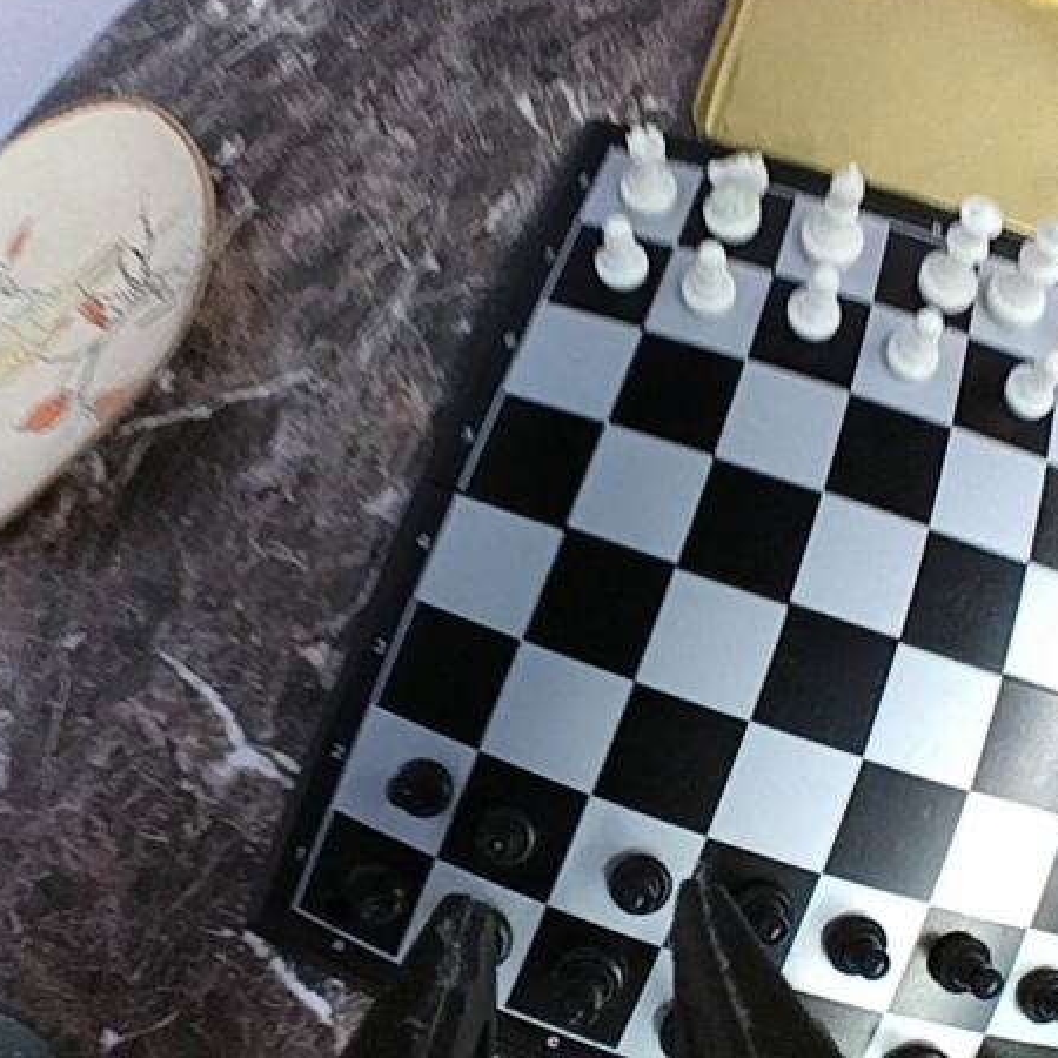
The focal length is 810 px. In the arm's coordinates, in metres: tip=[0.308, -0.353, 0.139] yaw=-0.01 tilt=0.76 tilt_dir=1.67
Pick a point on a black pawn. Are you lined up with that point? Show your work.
Black pawn: pixel (958, 962)
Where the gripper would land if lowered straight down: (624, 845)
Error right in the image ~ 0.084 m
Error up in the image ~ -0.038 m
Image right, in the arm's axes = (cos(yaw), sin(yaw)) = (cos(-0.01), sin(-0.01)) = (1.000, -0.010)
Image up, in the arm's axes = (-sin(yaw), cos(yaw)) = (0.010, 1.000)
Move = error right * image right + error up * image up = 0.084 * (1.000, -0.010) + (-0.038) * (0.010, 1.000) = (0.084, -0.039) m
New position = tip + move = (0.308, -0.353) + (0.084, -0.039) = (0.392, -0.392) m
Length of the move = sqrt(0.084**2 + (-0.039)**2) = 0.093 m
Lined up (within 0.02 m)? 0.093 >= 0.02, so no
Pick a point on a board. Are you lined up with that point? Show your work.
Board: pixel (739, 605)
Where the gripper would land if lowered straight down: (624, 845)
Error right in the image ~ 0.031 m
Error up in the image ~ 0.060 m
Image right, in the arm's axes = (cos(yaw), sin(yaw)) = (cos(-0.01), sin(-0.01)) = (1.000, -0.010)
Image up, in the arm's axes = (-sin(yaw), cos(yaw)) = (0.010, 1.000)
Move = error right * image right + error up * image up = 0.031 * (1.000, -0.010) + 0.060 * (0.010, 1.000) = (0.032, 0.060) m
New position = tip + move = (0.308, -0.353) + (0.032, 0.060) = (0.340, -0.293) m
Length of the move = sqrt(0.032**2 + 0.060**2) = 0.068 m
Lined up (within 0.02 m)? 0.068 >= 0.02, so no
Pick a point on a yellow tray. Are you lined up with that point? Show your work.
Yellow tray: pixel (958, 64)
Where the gripper would land if lowered straight down: (624, 845)
Error right in the image ~ 0.148 m
Error up in the image ~ 0.272 m
Image right, in the arm's axes = (cos(yaw), sin(yaw)) = (cos(-0.01), sin(-0.01)) = (1.000, -0.010)
Image up, in the arm's axes = (-sin(yaw), cos(yaw)) = (0.010, 1.000)
Move = error right * image right + error up * image up = 0.148 * (1.000, -0.010) + 0.272 * (0.010, 1.000) = (0.151, 0.271) m
New position = tip + move = (0.308, -0.353) + (0.151, 0.271) = (0.459, -0.082) m
Length of the move = sqrt(0.151**2 + 0.271**2) = 0.310 m
Lined up (within 0.02 m)? 0.310 >= 0.02, so no
